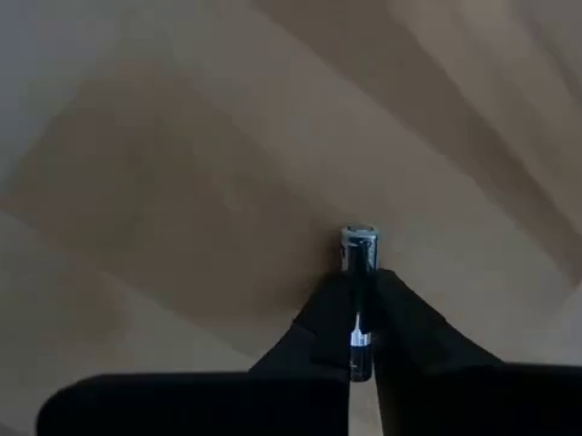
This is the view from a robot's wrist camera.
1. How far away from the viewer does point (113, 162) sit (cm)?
Around 8.8 centimetres
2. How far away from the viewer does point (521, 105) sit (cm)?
Around 10.5 centimetres
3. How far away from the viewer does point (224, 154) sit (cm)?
Around 9.2 centimetres
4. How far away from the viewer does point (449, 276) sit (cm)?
Around 11.2 centimetres
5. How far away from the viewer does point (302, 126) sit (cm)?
Around 9.4 centimetres
